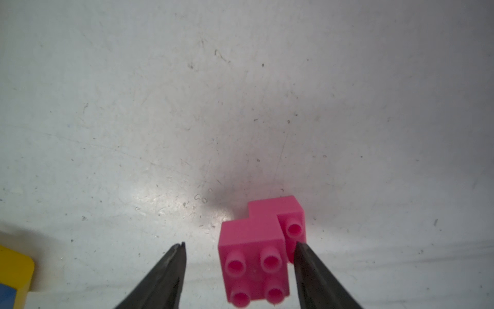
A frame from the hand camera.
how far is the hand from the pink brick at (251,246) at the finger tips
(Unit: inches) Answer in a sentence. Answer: The gap between the jaw tips and the pink brick at (251,246) is about 0.8 inches.
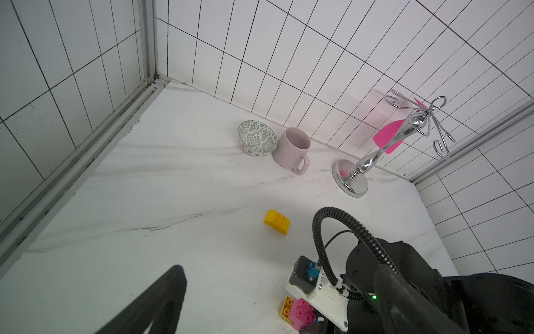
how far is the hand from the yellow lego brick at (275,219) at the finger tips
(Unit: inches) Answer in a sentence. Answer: The gap between the jaw tips and the yellow lego brick at (275,219) is about 14.1 inches.
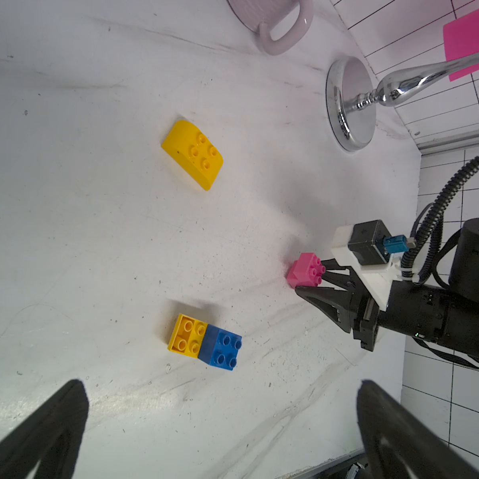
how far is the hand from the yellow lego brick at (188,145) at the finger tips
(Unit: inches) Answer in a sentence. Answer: The gap between the jaw tips and the yellow lego brick at (188,145) is about 8.4 inches.
